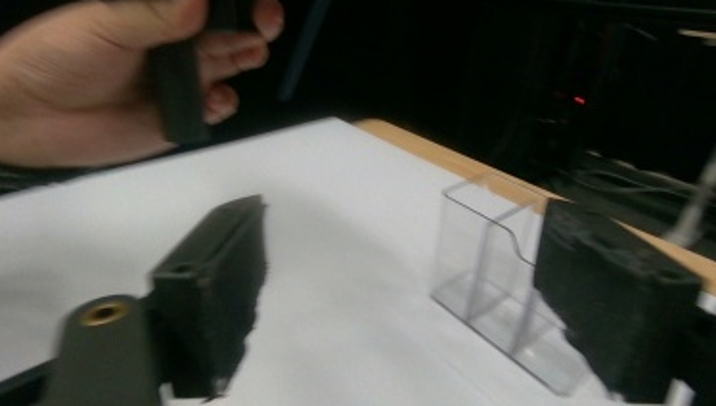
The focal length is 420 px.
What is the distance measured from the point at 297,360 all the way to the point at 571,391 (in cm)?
19.0

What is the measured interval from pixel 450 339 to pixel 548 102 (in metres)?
1.629

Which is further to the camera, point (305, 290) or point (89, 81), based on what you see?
point (305, 290)

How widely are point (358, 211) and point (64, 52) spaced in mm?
324

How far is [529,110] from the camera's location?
151.1 cm

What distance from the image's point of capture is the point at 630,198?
70.50 inches

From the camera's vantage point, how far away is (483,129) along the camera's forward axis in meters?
1.604

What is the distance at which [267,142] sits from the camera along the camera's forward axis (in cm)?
63.3

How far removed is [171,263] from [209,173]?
19.68 inches

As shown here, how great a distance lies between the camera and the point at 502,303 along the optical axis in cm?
29.0

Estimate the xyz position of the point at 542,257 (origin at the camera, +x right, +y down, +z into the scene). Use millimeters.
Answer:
(41, 12, 93)

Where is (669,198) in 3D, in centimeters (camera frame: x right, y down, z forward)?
(135.8, -2.1, 179.8)

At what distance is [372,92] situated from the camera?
5.639 ft

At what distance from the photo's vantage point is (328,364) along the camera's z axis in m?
0.295

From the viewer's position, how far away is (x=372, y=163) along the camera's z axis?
583 mm

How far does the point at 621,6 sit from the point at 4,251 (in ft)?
3.907

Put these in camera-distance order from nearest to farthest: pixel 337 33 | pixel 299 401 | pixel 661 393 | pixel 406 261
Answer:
pixel 661 393 < pixel 299 401 < pixel 406 261 < pixel 337 33

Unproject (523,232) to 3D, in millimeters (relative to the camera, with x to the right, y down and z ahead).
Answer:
(126, 23, 316)

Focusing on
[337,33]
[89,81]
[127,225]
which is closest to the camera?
[89,81]

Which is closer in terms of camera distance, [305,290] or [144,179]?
[305,290]

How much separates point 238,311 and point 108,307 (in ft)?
0.073

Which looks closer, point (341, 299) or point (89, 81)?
point (89, 81)

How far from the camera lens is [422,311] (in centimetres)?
34.3
